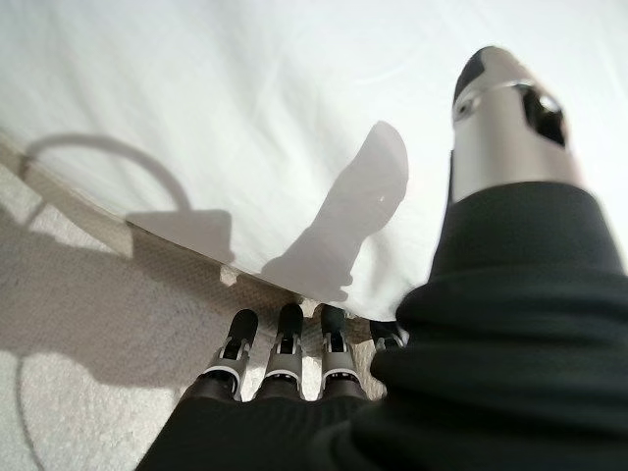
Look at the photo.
Question: How far from the camera would you say the surface at (287, 183) is (m)? Digits only.
Answer: 0.126

Question: Please tell me the depth of the surface at (164, 51) as seen from the camera. In m, please. Digits only.
Answer: 0.117

Question: What depth would a depth sensor at the camera report for the surface at (16, 89) (m)? Digits only.
Answer: 0.115

Question: what depth is the surface at (173, 66) at
In m, please. Digits only.
Answer: 0.118

